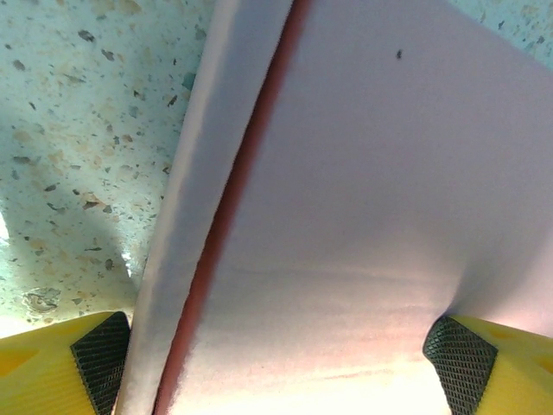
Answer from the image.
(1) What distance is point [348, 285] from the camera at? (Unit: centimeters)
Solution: 10.6 centimeters.
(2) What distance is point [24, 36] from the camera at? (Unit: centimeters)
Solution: 6.4 centimeters.
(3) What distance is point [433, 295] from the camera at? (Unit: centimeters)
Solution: 12.1 centimeters.
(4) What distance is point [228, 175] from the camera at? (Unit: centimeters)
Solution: 7.9 centimeters.
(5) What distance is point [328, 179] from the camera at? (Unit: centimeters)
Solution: 9.0 centimeters.
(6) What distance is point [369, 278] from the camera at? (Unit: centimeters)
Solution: 10.7 centimeters.
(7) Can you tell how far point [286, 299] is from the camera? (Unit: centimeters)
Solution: 9.9 centimeters.
